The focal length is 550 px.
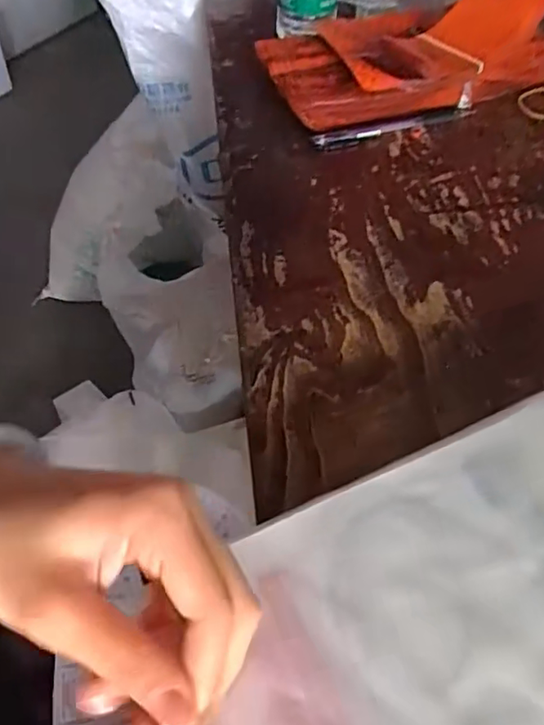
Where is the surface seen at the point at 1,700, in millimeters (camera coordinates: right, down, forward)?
(-174, 216, 352)

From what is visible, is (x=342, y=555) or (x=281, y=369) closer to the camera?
(x=342, y=555)

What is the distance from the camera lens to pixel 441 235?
412mm

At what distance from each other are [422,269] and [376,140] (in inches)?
6.34

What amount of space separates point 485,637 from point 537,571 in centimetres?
3.9

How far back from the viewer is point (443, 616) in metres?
0.233

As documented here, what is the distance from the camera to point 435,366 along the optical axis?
1.115 ft

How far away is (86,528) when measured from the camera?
0.192 metres

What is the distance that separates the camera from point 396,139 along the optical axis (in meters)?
0.484

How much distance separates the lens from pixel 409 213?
0.425 m

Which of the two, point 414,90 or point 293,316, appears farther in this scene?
point 414,90

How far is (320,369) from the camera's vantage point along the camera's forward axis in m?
0.337

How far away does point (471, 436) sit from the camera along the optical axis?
28.4cm

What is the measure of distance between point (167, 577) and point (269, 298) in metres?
0.215

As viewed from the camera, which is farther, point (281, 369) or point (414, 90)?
point (414, 90)

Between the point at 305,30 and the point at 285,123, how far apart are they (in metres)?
0.169

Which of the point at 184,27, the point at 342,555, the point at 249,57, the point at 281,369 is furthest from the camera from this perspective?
the point at 184,27

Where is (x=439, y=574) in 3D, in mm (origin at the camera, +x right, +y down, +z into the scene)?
(73, 92, 244)

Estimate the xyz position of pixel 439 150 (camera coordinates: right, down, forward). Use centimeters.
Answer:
(14.3, -18.2, 47.7)

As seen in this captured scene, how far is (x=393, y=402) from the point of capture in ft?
1.060

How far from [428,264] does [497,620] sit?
0.236 meters

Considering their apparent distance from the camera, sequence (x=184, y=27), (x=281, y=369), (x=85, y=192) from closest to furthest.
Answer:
(x=281, y=369) → (x=184, y=27) → (x=85, y=192)

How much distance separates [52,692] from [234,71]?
1.830 feet
